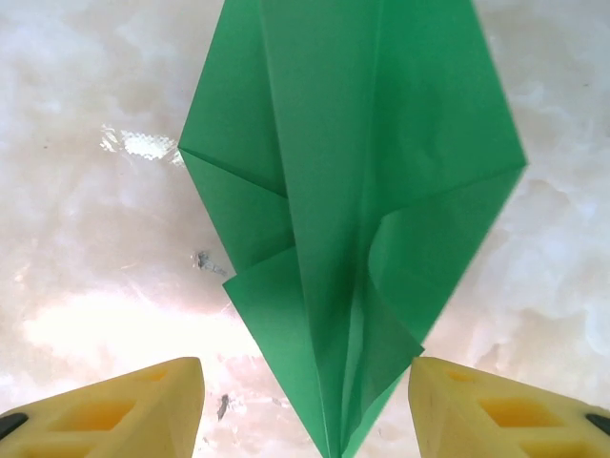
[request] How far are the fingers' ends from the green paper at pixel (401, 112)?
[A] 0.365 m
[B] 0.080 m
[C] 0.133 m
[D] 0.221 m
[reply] [B] 0.080 m
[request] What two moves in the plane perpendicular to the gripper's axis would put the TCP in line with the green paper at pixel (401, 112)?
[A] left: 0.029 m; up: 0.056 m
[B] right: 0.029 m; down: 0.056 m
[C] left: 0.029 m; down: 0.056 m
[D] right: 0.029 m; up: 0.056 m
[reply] [D] right: 0.029 m; up: 0.056 m
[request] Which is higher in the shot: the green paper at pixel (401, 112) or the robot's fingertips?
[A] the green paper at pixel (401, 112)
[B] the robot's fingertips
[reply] [A] the green paper at pixel (401, 112)
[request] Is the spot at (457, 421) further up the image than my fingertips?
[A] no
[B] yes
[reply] [A] no
